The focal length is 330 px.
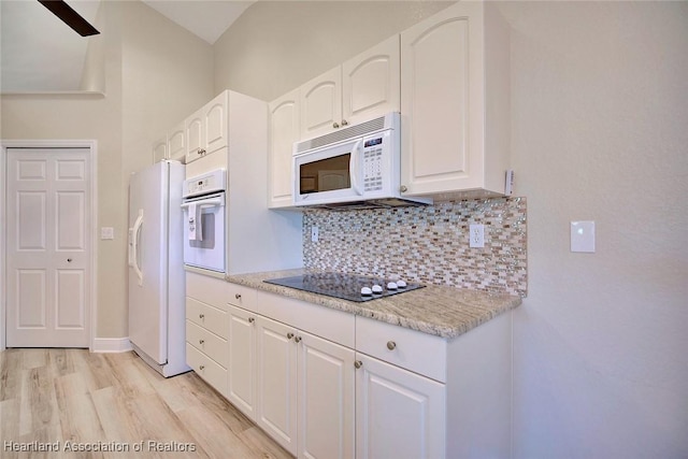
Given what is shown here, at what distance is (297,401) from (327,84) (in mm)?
1676

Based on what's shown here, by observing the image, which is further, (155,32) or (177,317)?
(155,32)

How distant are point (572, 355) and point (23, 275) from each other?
14.7 ft

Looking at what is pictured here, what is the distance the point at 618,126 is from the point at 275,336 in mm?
1731

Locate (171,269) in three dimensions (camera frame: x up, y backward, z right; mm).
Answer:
(-308, -2543, -1338)

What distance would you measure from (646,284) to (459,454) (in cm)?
91

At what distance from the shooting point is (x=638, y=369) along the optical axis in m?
1.22

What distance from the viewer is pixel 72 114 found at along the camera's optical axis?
10.3 feet

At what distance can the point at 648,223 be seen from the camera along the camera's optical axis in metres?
1.18

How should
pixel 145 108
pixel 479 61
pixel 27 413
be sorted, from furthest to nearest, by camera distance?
pixel 145 108 → pixel 27 413 → pixel 479 61

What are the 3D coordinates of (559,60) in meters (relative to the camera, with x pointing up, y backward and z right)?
(0.71, -1.38, 0.91)

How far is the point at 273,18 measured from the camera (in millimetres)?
2834

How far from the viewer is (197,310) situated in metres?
2.39

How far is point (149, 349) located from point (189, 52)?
311 cm

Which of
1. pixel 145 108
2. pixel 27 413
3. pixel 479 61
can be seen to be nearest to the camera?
pixel 479 61

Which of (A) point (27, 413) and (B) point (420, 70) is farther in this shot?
(A) point (27, 413)

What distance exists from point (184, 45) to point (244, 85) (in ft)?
3.47

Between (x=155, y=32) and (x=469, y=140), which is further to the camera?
(x=155, y=32)

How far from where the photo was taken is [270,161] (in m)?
2.29

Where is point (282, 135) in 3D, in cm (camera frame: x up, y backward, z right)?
(63, -219, -41)

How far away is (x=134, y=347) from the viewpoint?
10.1ft

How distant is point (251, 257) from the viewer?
2.20 m

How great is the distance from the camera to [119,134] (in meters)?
3.18
